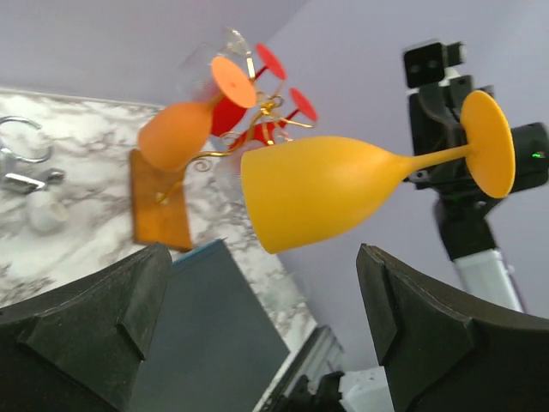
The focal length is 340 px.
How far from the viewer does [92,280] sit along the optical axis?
100 mm

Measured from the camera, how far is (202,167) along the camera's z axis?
882mm

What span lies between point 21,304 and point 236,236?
77.2 centimetres

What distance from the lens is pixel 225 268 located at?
0.69 meters

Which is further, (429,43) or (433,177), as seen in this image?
(429,43)

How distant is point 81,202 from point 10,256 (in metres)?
0.14

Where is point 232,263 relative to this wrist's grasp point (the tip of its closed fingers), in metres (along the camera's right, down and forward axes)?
(-0.089, 0.094, 0.572)

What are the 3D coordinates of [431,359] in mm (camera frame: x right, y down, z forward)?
(38, 37, 82)

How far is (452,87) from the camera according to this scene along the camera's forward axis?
12.61 inches

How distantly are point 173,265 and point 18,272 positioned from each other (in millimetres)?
222

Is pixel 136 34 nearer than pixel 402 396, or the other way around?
pixel 402 396

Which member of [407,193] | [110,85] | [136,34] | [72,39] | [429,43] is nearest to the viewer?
[429,43]

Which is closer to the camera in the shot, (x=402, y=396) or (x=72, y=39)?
(x=402, y=396)

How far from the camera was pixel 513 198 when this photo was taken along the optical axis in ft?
2.28

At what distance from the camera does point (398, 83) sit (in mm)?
762

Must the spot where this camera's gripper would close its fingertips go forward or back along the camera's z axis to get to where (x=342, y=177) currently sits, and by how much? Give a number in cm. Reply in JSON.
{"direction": "forward", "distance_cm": 7.4}

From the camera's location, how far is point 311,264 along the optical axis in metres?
0.95

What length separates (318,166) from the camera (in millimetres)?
225

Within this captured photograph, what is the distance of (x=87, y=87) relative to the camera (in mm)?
673

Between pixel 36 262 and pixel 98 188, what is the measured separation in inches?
7.00

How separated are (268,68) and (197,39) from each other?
0.27 meters

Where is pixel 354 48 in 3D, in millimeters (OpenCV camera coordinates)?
(182, -381, 789)

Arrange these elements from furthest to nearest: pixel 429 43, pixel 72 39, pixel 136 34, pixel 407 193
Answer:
pixel 407 193
pixel 136 34
pixel 72 39
pixel 429 43

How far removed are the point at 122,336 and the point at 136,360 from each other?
17mm

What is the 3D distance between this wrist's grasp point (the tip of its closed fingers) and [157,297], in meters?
0.05

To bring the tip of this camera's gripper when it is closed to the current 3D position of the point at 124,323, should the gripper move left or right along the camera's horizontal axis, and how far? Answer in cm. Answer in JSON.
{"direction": "left", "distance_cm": 4.2}

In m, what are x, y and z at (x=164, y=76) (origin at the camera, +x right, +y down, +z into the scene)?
(-0.266, -0.313, 0.786)
